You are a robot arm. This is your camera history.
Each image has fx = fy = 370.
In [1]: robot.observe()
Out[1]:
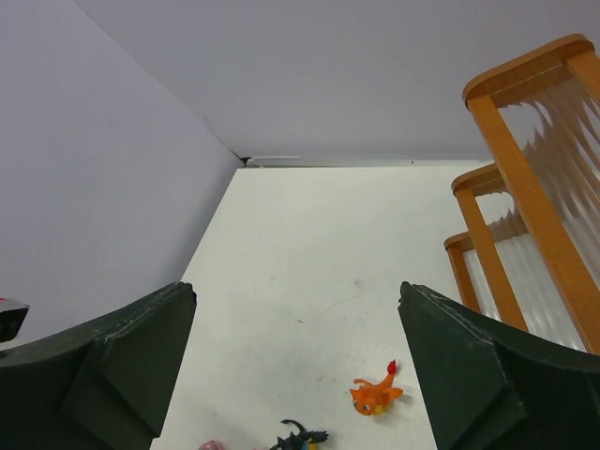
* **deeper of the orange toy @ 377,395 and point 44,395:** the orange toy @ 377,395
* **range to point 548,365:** 6.1 centimetres
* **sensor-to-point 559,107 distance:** 33.9 centimetres
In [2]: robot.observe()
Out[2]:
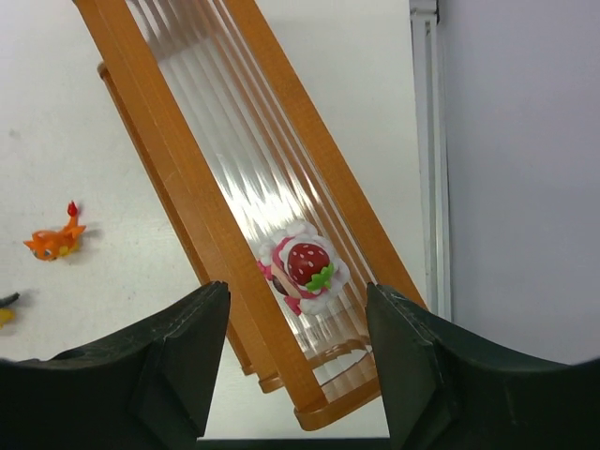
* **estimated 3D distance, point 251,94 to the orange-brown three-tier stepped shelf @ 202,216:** 9.6 centimetres
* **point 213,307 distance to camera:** 12.0 centimetres
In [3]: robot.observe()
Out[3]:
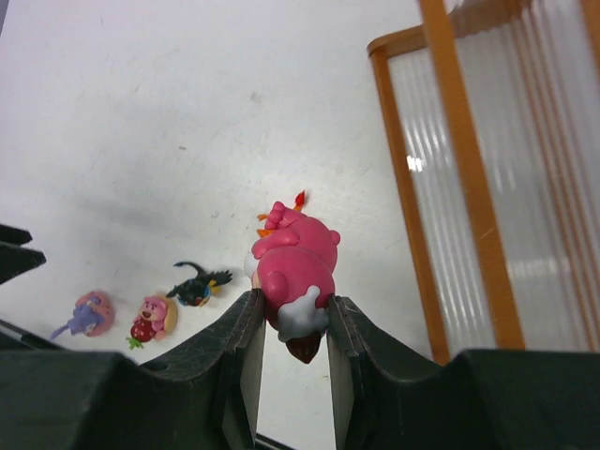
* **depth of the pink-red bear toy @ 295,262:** 14.0 centimetres
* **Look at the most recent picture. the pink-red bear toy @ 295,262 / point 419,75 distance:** 41.5 centimetres
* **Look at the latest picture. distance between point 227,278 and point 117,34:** 42.4 centimetres
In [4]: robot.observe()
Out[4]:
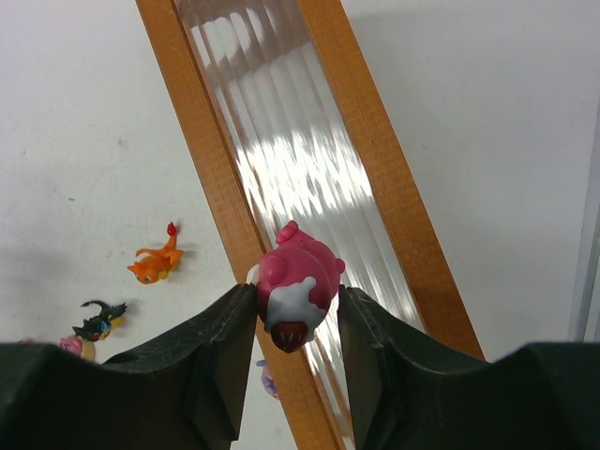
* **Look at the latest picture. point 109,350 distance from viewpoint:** 57.6 centimetres
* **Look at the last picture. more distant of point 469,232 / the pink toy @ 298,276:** point 469,232
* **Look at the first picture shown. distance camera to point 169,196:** 93.3 centimetres
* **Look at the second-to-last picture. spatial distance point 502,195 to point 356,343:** 41.7 centimetres
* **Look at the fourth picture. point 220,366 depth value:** 7.9 centimetres
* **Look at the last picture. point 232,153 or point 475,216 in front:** point 232,153
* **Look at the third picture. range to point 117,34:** 57.1 centimetres
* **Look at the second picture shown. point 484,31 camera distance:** 50.3 centimetres
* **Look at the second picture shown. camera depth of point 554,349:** 36.0 centimetres
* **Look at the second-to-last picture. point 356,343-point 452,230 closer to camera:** point 356,343
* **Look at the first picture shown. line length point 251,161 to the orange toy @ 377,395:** 73.5 centimetres
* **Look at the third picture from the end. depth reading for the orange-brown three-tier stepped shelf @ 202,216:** 24.7 centimetres
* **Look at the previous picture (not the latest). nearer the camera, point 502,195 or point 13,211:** point 502,195
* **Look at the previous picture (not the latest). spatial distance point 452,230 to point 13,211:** 68.0 centimetres
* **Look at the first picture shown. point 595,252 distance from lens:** 24.8 centimetres
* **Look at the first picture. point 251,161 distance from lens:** 106.1 centimetres
